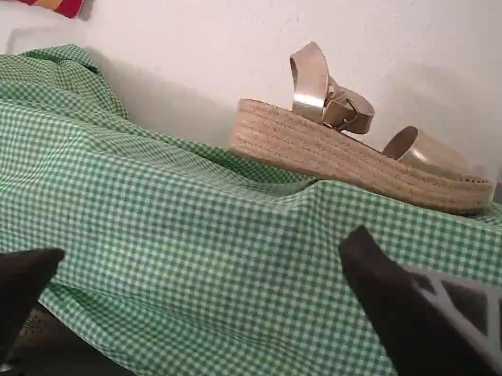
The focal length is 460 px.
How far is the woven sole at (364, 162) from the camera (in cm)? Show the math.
Real span ≈ 24.7 cm
Edges: (235, 123), (489, 201)
Span in pixels = √((489 − 235)² + (201 − 123)²) = 266 px
Depth = focal length × real span / span in pixels = 460 × 24.7 / 266 = 42.7 cm
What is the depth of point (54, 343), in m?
0.511
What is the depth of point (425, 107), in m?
0.609
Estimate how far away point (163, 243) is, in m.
0.346
